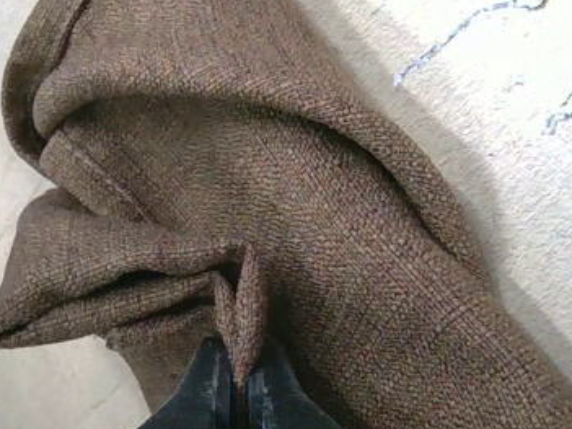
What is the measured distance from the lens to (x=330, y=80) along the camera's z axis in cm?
12.5

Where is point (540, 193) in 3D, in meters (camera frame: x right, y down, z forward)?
(0.042, -0.003, 0.120)

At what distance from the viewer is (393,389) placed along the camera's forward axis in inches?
4.62

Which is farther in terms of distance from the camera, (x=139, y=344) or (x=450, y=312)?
(x=139, y=344)

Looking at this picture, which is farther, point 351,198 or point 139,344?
point 139,344

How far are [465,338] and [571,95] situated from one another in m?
0.043

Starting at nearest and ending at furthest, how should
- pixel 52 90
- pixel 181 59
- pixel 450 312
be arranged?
pixel 450 312 → pixel 181 59 → pixel 52 90

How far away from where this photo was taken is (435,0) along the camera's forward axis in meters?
0.136

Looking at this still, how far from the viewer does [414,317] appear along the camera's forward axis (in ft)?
0.374

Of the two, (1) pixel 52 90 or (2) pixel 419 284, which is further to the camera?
(1) pixel 52 90

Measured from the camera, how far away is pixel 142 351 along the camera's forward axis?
15.3cm

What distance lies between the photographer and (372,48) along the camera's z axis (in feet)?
0.475

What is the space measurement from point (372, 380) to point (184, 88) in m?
0.061

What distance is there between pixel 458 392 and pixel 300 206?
4.1 cm

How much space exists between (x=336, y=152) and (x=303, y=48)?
21 millimetres

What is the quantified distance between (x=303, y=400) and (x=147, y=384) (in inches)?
2.67

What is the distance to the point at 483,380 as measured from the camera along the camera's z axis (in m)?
0.110

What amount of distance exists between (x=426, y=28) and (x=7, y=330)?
4.23 inches

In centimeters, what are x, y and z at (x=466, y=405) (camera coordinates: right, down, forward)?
(2.9, 3.0, 11.1)

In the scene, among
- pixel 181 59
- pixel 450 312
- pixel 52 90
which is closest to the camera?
pixel 450 312

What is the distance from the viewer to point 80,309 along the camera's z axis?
0.454 ft

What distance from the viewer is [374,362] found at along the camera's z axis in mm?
119

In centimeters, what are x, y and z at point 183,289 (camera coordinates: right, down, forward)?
(-1.9, 1.4, 13.1)
